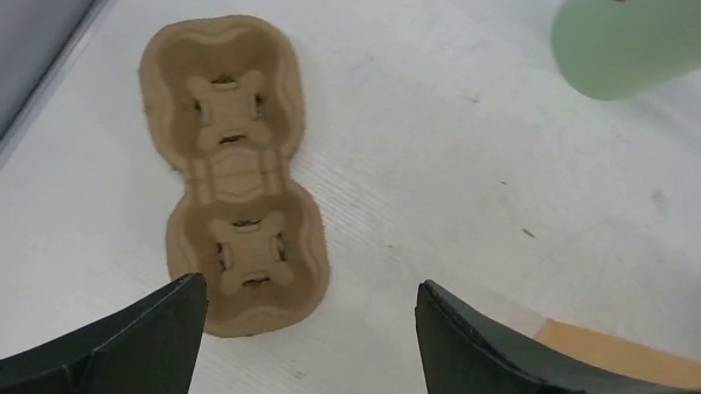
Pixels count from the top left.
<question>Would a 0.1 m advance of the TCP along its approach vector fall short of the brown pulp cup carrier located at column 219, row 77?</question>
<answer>Yes</answer>
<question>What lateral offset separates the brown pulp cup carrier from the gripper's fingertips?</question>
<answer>Left by 0.078 m</answer>
